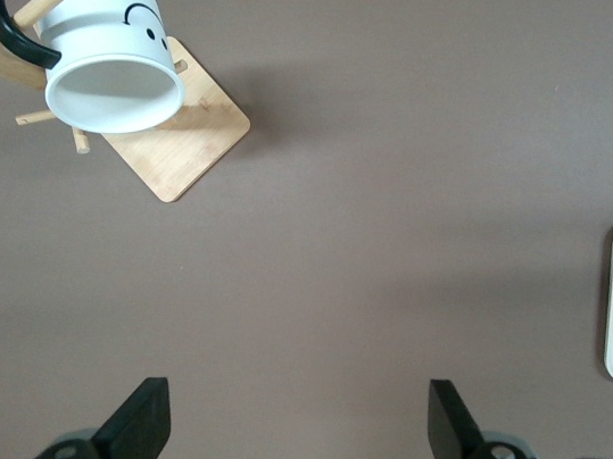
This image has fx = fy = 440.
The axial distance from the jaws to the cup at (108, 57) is 14 cm.
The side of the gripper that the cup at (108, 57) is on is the left.
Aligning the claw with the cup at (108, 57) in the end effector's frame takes 14 cm left and 17 cm up.
